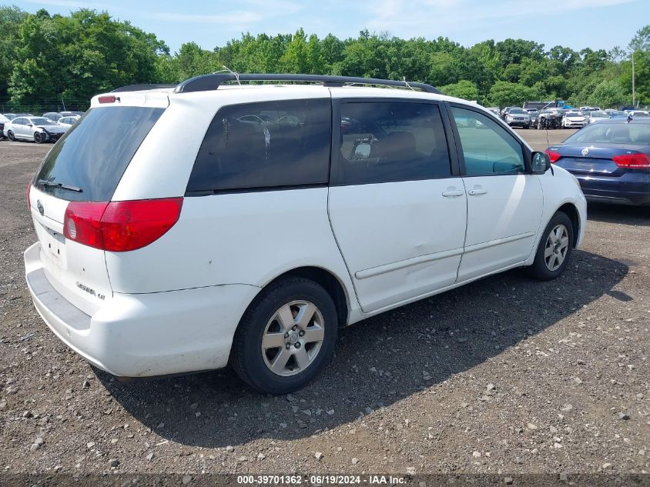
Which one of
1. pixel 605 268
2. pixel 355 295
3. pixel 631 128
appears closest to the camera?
pixel 355 295

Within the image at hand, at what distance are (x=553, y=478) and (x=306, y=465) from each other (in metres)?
1.24

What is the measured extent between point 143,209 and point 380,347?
2136mm

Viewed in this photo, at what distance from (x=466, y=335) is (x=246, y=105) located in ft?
8.16

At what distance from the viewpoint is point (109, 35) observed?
2466 inches

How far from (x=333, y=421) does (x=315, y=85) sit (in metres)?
2.22

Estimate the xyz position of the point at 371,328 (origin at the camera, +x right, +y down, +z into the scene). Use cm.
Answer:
(38, 70, 446)

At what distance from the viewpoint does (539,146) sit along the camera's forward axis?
22821mm

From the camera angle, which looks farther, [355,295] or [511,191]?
[511,191]

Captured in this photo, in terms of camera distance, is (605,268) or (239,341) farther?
(605,268)

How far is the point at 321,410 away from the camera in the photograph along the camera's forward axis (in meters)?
3.29

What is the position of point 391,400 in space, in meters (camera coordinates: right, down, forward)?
(0.42, 0.98, 3.40)

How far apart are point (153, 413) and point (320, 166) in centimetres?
182

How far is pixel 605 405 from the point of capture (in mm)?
3329

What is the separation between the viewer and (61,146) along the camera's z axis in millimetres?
3605

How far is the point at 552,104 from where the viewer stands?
6167 centimetres

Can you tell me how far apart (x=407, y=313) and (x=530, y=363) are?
1178 mm

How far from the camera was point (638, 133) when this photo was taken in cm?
857

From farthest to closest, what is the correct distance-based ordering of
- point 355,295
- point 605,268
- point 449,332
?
1. point 605,268
2. point 449,332
3. point 355,295

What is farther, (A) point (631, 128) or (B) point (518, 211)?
(A) point (631, 128)

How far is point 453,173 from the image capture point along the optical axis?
4.25 m

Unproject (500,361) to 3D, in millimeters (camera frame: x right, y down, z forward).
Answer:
(1252, 847, 3878)

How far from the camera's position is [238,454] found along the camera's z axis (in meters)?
2.88
